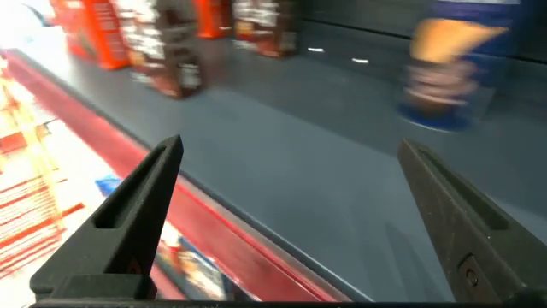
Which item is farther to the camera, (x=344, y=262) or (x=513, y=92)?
(x=513, y=92)

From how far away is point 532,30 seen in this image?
0.948ft

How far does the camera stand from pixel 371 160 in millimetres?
276

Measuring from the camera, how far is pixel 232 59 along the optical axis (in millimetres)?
441

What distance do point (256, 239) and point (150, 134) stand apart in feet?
0.54

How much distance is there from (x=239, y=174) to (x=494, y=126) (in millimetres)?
312

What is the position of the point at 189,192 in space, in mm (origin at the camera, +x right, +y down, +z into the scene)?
(-77, 35, 251)

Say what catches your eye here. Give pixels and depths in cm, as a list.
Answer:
- shelf board (325, 197): 23.8 cm

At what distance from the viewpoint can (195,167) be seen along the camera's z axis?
25.8 cm

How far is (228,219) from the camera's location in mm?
229

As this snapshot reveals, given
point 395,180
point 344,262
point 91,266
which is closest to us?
point 91,266

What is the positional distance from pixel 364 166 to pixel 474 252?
19.7 cm

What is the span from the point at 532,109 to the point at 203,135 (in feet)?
1.24

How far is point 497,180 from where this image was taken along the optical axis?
267mm

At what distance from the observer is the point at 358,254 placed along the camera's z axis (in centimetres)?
20.2

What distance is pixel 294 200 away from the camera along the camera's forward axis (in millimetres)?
234

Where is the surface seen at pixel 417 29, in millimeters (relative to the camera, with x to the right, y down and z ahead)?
(178, -155, 343)

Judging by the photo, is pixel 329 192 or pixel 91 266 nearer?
pixel 91 266
